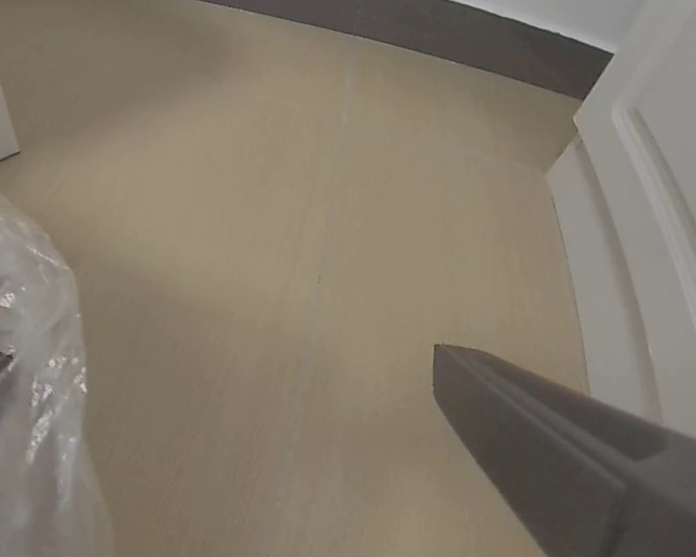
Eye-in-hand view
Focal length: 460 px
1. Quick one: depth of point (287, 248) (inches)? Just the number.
15.9
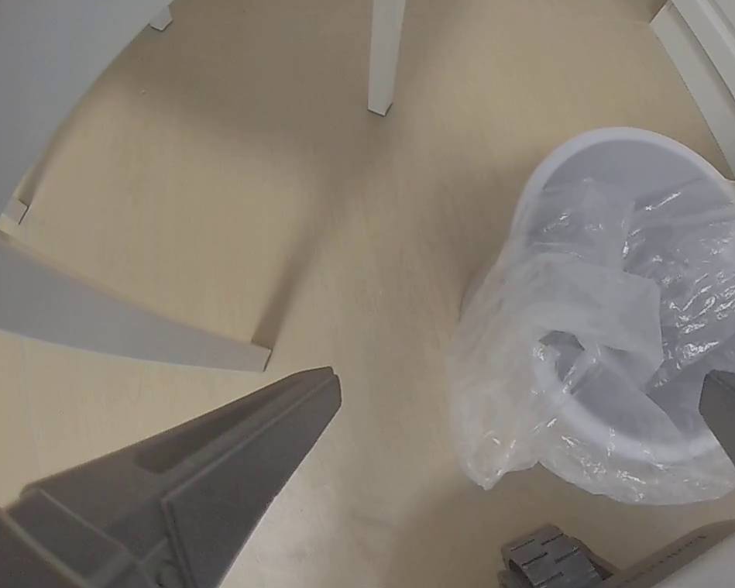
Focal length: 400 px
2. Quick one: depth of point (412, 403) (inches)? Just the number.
16.9
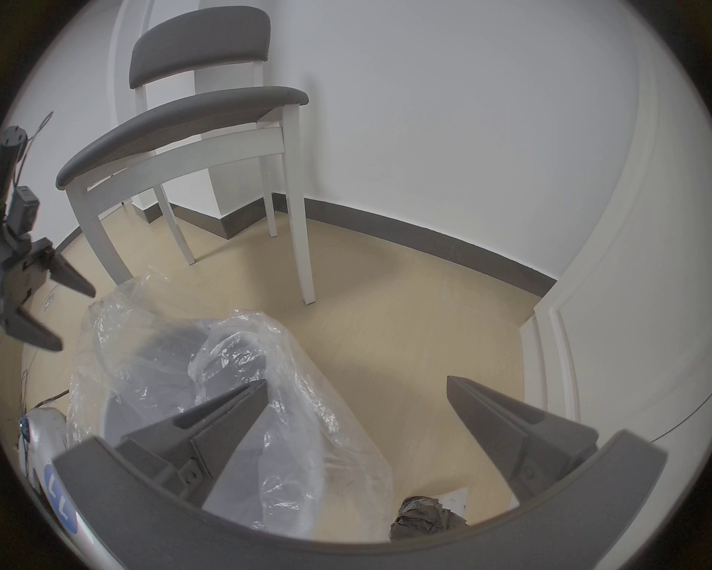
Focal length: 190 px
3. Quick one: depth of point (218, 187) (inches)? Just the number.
21.6
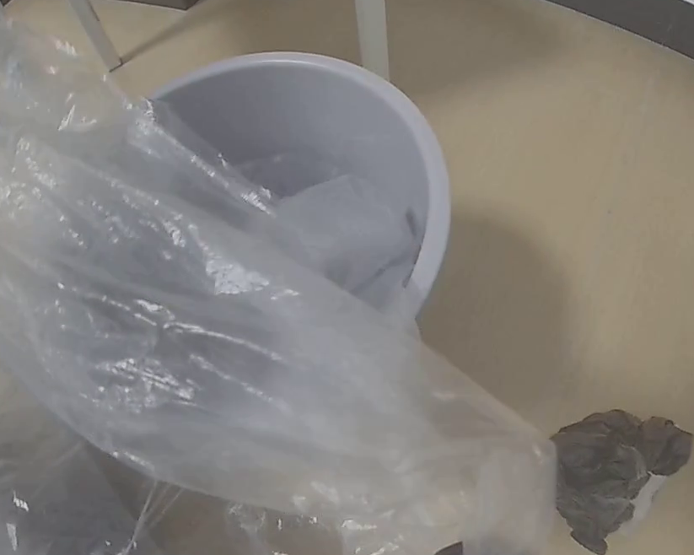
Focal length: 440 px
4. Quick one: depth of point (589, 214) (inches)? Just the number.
17.5
